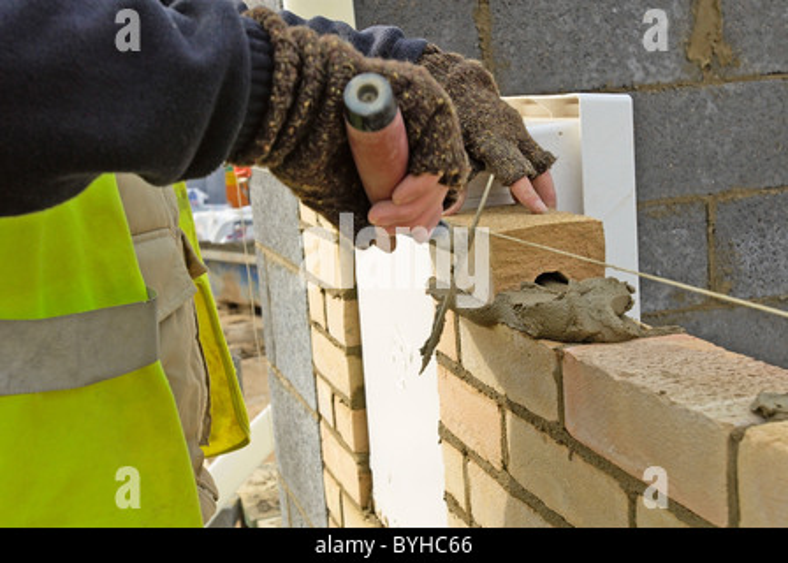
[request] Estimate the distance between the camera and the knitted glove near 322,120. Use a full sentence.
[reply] From the viewpoint of this photo, the knitted glove near 322,120 is 3.5ft away.
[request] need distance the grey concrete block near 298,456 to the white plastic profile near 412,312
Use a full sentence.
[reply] Measured in 3D, the distance from the grey concrete block near 298,456 to the white plastic profile near 412,312 is 2.1ft.
